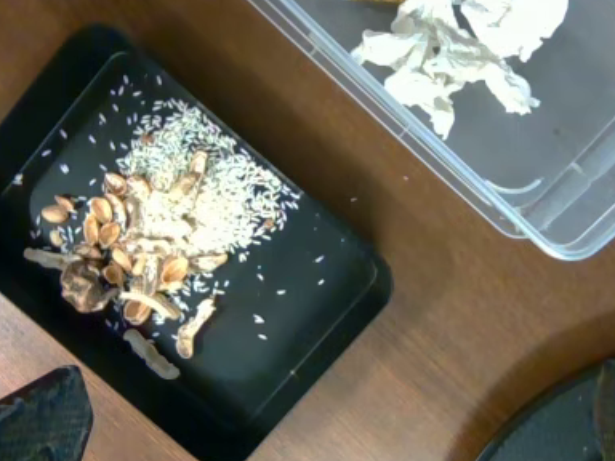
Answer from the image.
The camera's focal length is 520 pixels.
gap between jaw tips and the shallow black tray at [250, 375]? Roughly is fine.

Distance from the fingertips to the shallow black tray at [250, 375]: 12 in.

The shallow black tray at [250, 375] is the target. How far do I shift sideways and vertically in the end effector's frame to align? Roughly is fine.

Go 3 in to the left and 8 in down.

